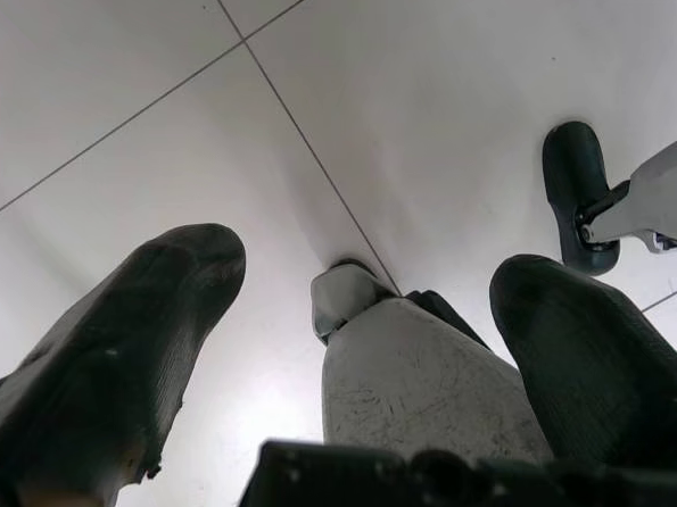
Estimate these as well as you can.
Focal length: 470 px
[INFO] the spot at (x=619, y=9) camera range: 0.55m
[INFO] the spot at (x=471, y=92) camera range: 0.56m
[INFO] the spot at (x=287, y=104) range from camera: 0.56m
